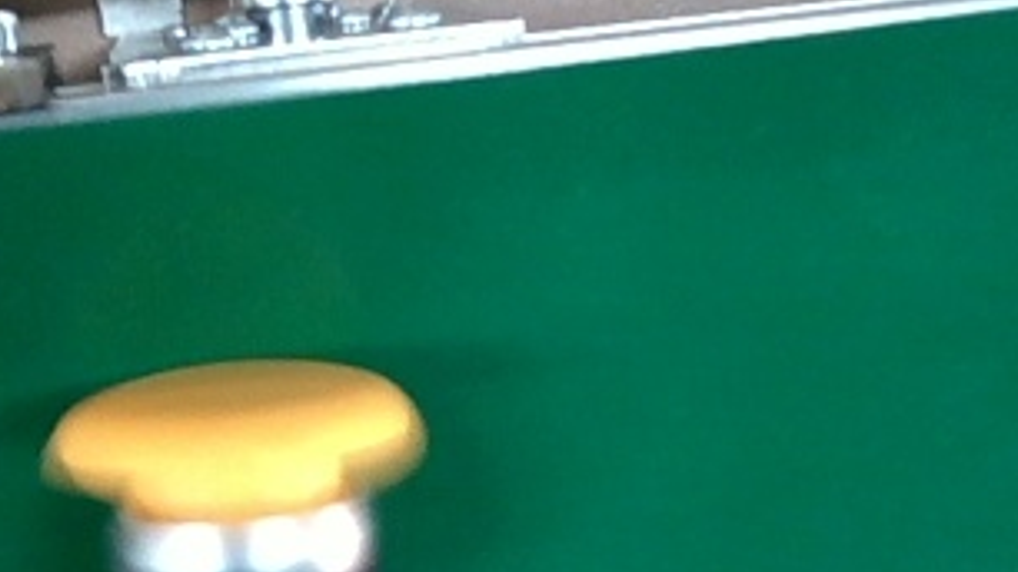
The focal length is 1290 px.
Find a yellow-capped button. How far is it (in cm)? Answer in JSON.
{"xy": [221, 443], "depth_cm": 13.4}
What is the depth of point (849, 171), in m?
0.161
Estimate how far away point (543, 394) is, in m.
0.165
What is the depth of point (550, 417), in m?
0.167
